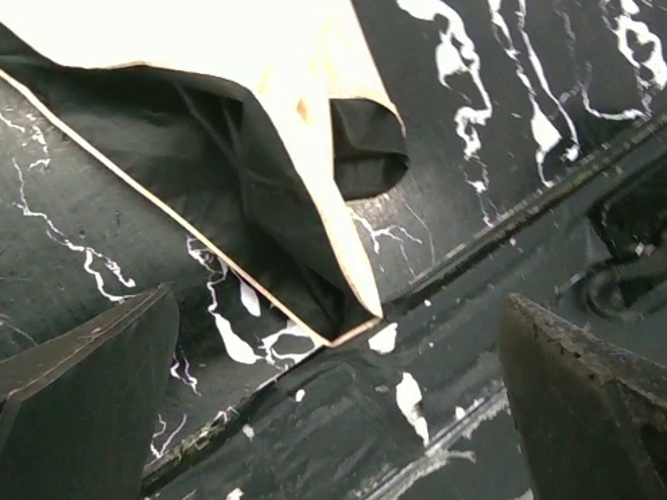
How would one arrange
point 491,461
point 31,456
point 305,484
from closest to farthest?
point 31,456 → point 305,484 → point 491,461

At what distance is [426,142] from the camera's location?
0.862 feet

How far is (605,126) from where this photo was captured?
0.966ft

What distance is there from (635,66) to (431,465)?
228 mm

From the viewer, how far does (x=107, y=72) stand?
0.687 ft

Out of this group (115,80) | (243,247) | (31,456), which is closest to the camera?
(31,456)

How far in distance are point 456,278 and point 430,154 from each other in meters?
0.060

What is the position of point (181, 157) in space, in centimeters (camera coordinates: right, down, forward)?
(-6.0, -3.6, 22.8)

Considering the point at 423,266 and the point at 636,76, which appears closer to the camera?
the point at 423,266

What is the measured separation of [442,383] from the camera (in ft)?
0.911

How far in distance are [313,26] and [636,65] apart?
18.5 centimetres

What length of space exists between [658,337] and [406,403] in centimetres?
15.2

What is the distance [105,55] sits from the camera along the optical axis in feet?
0.617

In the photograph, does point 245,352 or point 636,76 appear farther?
point 636,76

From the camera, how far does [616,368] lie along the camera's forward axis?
94 millimetres

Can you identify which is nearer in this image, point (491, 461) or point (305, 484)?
point (305, 484)

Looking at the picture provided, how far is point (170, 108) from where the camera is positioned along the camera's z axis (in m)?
0.223

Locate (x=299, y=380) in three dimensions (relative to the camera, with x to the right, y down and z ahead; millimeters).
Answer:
(-15, 57, 256)

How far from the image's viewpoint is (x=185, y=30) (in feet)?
0.640

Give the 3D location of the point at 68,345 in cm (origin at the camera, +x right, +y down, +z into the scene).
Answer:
(-4.8, 1.7, 10.6)

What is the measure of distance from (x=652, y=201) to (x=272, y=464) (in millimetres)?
231

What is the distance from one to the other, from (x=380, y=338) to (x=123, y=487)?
162 millimetres

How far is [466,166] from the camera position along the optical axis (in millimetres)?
270
